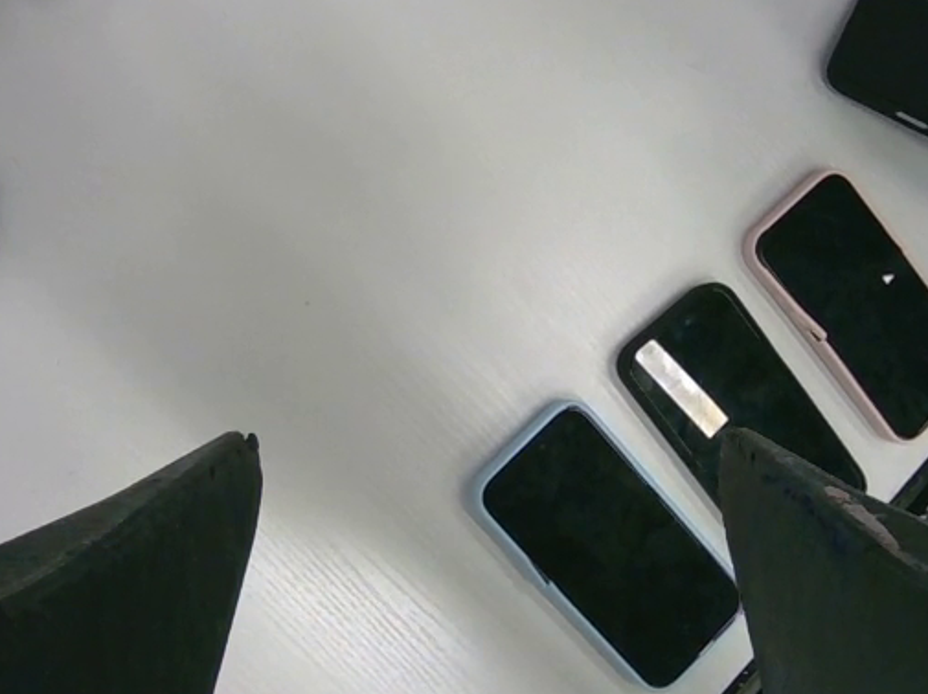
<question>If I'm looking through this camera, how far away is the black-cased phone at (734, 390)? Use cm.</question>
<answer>41.5 cm.</answer>
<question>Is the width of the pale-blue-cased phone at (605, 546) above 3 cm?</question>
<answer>Yes.</answer>
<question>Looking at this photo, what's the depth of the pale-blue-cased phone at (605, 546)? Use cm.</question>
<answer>39.5 cm.</answer>
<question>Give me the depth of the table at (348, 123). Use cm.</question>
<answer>38.0 cm.</answer>
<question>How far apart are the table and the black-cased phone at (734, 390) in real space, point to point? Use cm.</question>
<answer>23.7 cm.</answer>
